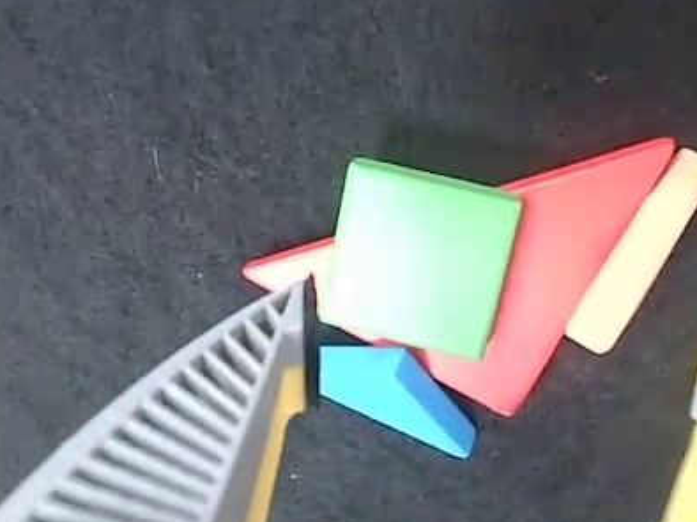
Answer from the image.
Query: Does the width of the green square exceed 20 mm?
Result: yes
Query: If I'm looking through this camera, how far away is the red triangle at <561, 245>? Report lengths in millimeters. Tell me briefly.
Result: Close to 162 mm.
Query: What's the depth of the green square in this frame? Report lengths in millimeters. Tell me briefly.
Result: Its depth is about 158 mm.
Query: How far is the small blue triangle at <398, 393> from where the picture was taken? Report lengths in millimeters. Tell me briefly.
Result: The camera is 169 mm from the small blue triangle at <398, 393>.
